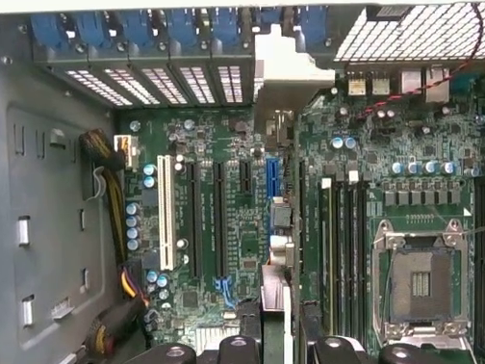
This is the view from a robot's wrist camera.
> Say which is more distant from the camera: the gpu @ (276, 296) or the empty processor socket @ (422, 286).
the empty processor socket
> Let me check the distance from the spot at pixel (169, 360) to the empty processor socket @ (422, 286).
around 261 millimetres
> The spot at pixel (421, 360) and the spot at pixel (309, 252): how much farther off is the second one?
around 204 millimetres
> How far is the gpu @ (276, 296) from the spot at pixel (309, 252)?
around 164 millimetres
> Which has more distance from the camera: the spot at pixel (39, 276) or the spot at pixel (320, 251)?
the spot at pixel (320, 251)
